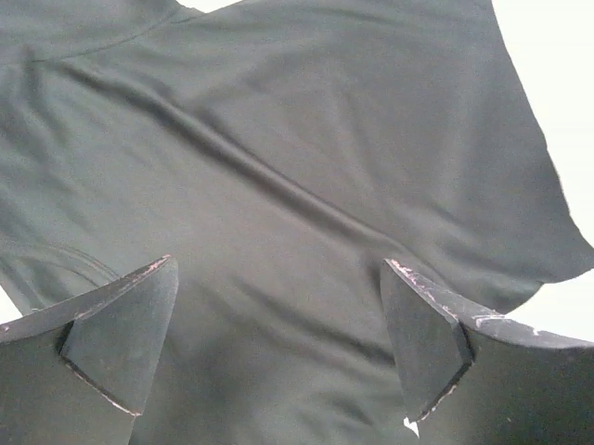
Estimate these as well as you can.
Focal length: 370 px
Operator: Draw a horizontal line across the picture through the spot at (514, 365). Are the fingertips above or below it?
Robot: above
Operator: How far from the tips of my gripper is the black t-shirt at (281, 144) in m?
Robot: approx. 0.199 m
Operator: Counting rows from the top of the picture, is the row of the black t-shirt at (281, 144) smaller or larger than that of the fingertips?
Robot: smaller
